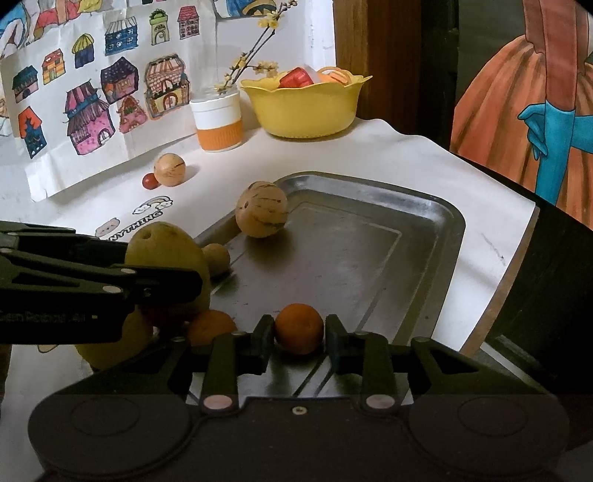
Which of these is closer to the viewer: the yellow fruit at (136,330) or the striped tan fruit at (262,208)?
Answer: The yellow fruit, by the look of it.
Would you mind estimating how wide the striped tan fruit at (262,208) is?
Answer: Looks like 47 millimetres.
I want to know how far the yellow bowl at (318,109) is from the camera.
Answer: About 363 millimetres.
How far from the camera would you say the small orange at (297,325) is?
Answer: It's roughly 135 millimetres from the lens.
